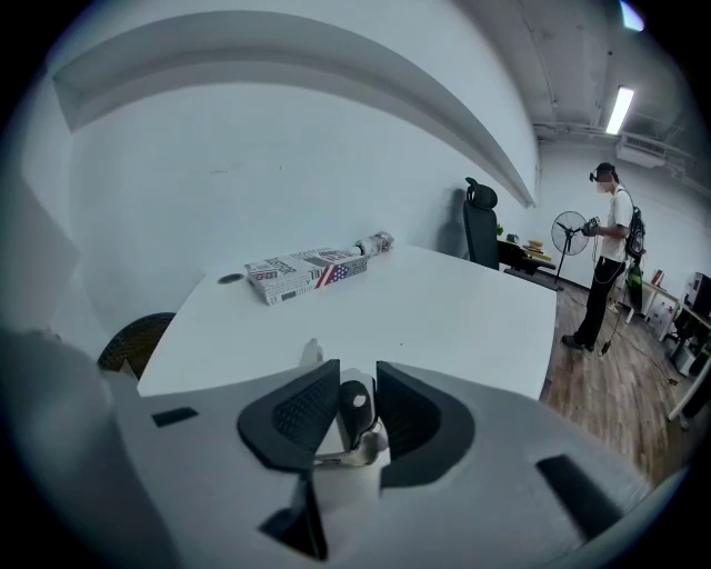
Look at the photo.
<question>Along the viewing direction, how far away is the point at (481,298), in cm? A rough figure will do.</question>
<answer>29</answer>
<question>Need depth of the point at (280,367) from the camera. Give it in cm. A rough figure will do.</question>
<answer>16</answer>
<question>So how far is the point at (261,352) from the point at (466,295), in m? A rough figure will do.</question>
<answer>0.36</answer>
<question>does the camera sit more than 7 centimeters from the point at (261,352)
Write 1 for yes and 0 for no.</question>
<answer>1</answer>
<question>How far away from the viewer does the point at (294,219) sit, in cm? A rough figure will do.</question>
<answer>50</answer>
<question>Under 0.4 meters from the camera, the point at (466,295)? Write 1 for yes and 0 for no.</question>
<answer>1</answer>
